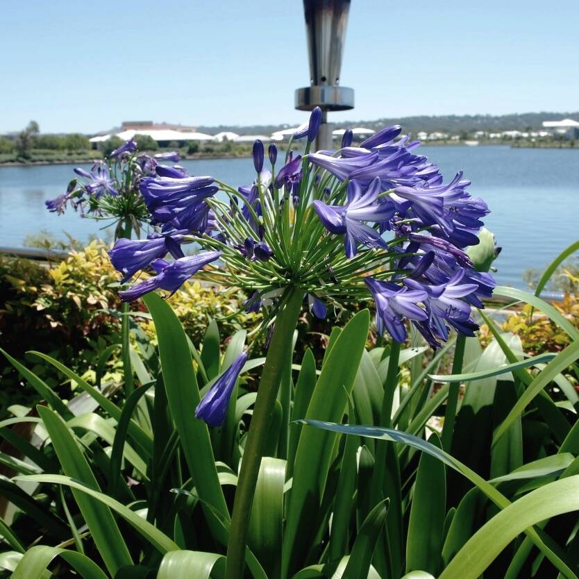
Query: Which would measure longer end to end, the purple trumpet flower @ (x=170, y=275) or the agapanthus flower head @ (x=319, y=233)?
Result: the agapanthus flower head
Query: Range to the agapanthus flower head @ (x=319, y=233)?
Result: 44.2 cm
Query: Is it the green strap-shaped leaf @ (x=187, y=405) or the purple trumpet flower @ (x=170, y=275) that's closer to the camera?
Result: the purple trumpet flower
